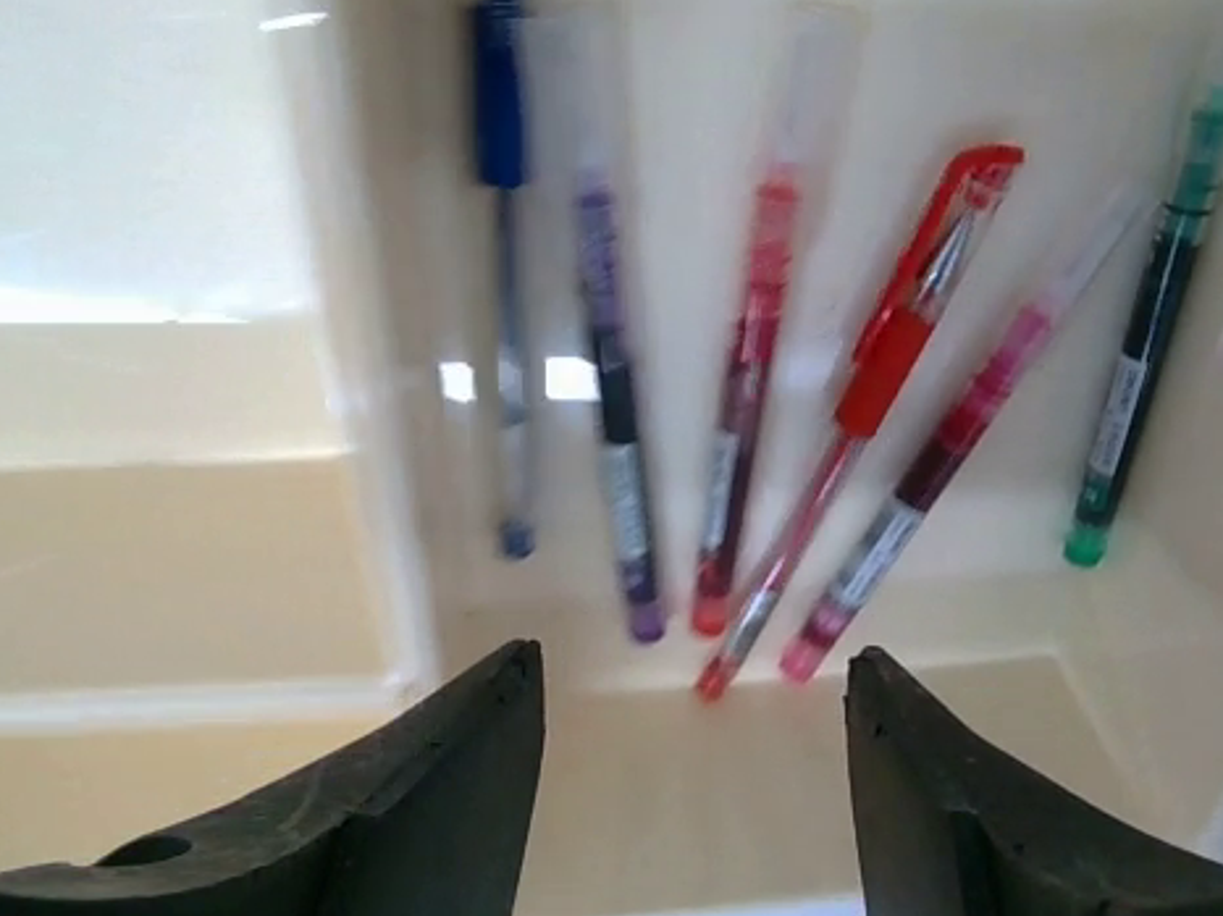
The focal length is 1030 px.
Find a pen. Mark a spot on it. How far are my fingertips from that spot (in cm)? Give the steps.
Where the fingertips would meet: pixel (691, 665), depth ≈ 14.9 cm
Pen: pixel (927, 476), depth ≈ 23.7 cm
Ahead = object depth − fingertip depth = 23.7 − 14.9 = 8.8 cm
Right of the fingertips ≈ 5.1 cm
Down from the fingertips ≈ -3.2 cm
Straight-line distance = √(ahead² + right² + down²) = √(8.8² + 5.1² + (-3.2)²) = 10.7 cm
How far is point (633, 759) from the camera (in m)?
0.26
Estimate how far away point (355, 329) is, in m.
0.13
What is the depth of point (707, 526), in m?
0.24
